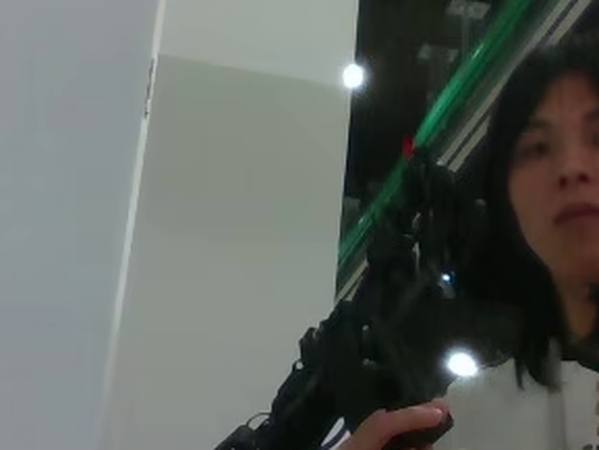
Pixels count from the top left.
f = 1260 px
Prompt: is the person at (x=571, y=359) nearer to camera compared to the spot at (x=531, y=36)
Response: yes

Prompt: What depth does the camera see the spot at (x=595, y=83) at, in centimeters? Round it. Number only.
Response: 114

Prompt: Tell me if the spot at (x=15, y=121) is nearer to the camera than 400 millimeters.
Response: no

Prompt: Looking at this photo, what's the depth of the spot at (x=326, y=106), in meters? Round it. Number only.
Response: 2.06

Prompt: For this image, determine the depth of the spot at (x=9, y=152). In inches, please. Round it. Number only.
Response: 33

